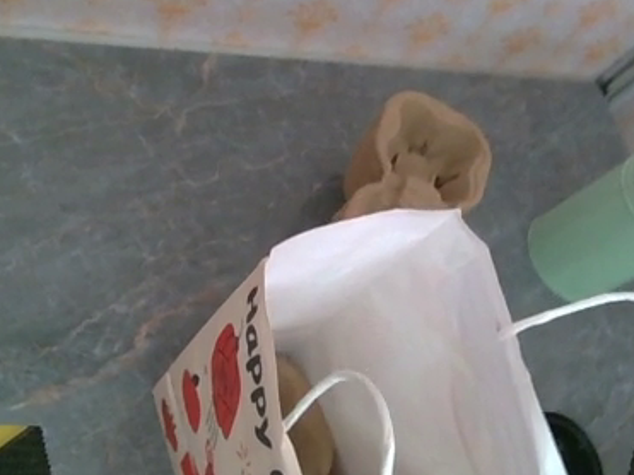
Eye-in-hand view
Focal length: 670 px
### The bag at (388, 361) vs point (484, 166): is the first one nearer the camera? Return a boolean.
true

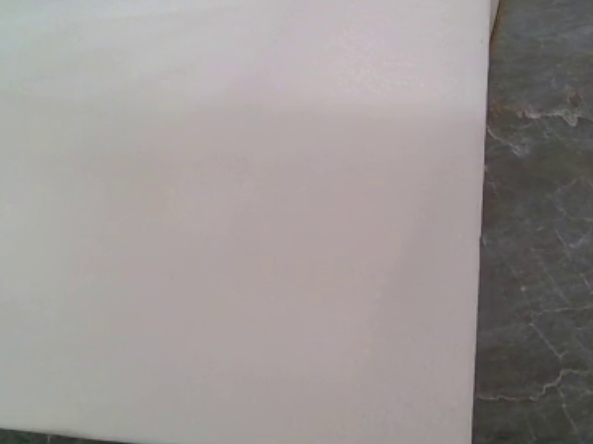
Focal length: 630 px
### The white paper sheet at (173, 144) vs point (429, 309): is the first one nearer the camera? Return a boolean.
false

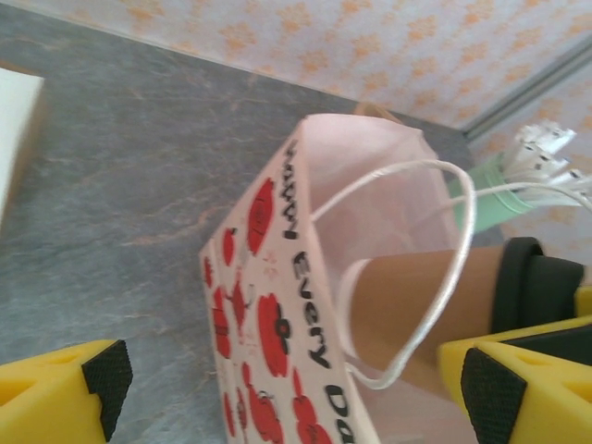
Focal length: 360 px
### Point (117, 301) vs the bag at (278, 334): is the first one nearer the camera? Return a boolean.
false

